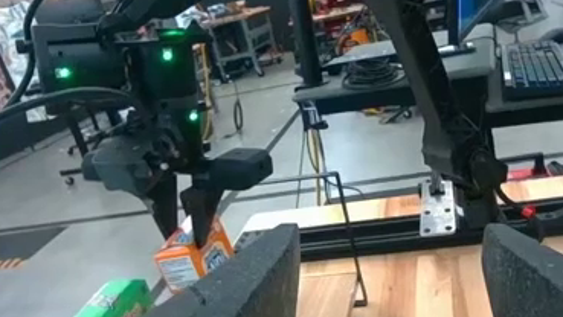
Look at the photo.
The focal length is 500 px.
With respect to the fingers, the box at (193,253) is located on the left.
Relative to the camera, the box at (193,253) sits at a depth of 49.1cm.
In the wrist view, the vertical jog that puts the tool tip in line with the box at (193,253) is 20.1cm down.
